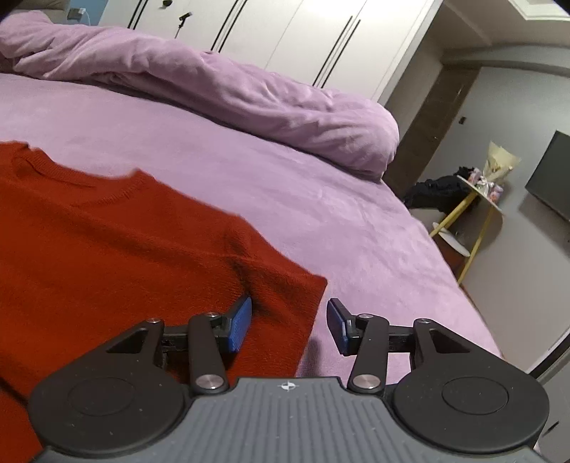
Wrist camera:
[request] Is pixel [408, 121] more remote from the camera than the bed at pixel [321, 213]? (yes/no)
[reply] yes
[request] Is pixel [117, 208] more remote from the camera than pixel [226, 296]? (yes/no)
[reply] yes
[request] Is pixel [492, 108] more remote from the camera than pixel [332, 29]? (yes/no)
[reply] yes
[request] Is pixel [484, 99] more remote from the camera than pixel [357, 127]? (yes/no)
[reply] yes
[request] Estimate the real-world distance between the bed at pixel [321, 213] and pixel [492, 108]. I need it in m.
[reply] 2.638 meters
